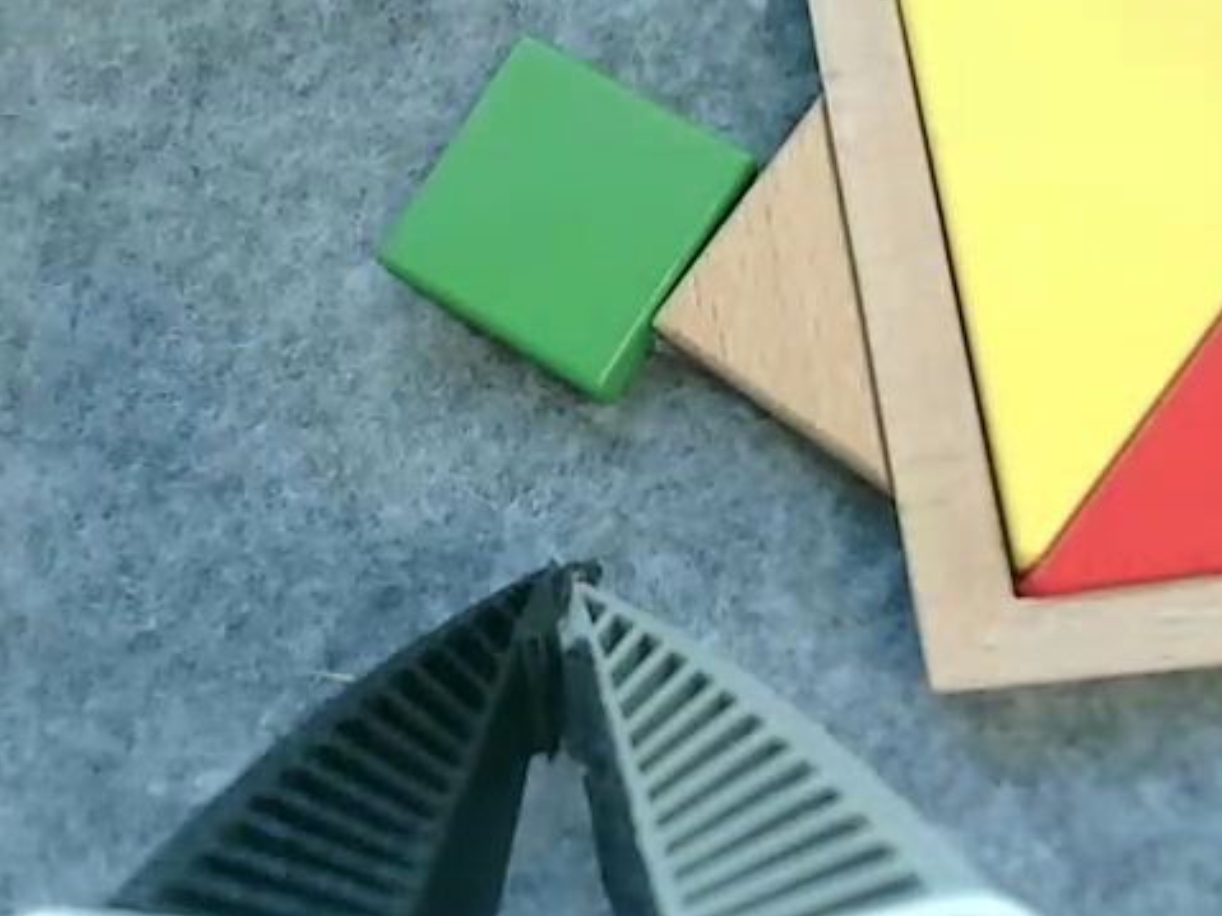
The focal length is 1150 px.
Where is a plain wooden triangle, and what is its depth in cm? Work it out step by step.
Location: (797, 304)
Opposite edges: (657, 330), (856, 296)
Size in pixels = √((856 − 657)² + (330 − 296)²) = 202 px
Real size ≈ 2.3 cm
Depth = focal length × real size / size in pixels = 1150 × 2.3 / 202 = 13.1 cm
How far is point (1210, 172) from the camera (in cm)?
12.1
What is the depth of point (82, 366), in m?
0.169
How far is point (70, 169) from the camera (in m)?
0.176
